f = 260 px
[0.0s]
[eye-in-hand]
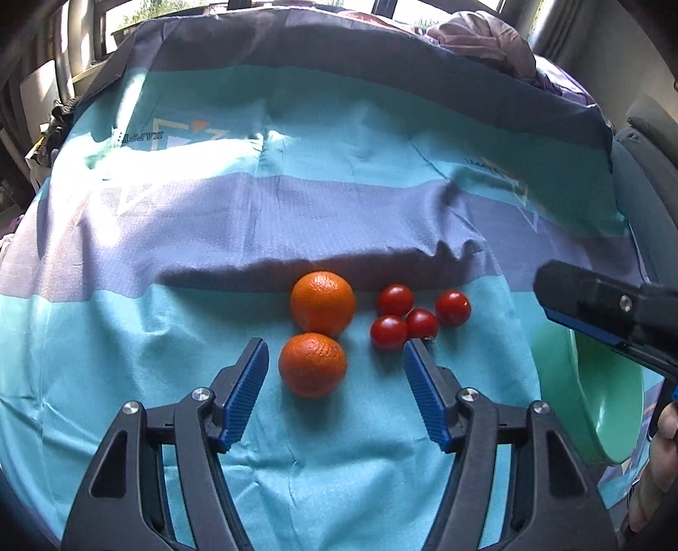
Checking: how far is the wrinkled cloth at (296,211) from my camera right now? 24.1 cm
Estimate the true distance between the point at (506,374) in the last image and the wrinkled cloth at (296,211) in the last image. 24.1 cm
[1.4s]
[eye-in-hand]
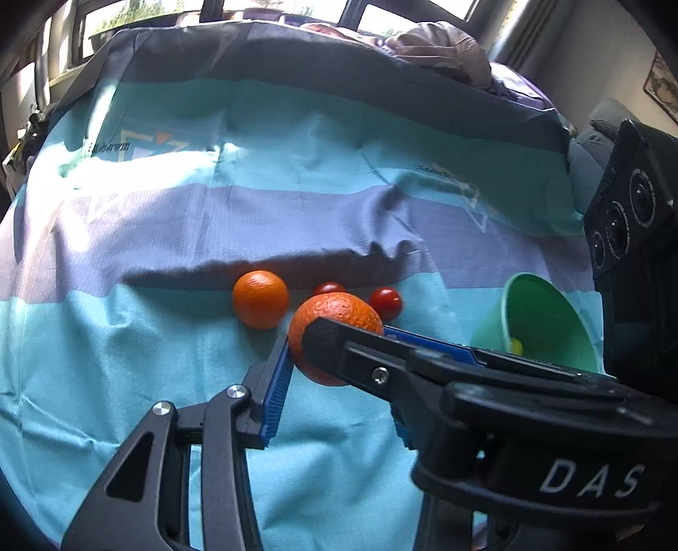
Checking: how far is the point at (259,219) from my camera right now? 25.9 cm
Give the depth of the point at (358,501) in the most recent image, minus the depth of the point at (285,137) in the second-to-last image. -17.8 cm
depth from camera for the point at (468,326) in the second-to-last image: 20.8 cm
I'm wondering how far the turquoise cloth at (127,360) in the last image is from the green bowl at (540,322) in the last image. 43.3 cm
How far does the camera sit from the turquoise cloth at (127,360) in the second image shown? 13.2 cm
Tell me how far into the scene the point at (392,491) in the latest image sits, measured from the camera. 14.3 cm
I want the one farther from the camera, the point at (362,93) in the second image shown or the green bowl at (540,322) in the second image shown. The point at (362,93) in the second image shown
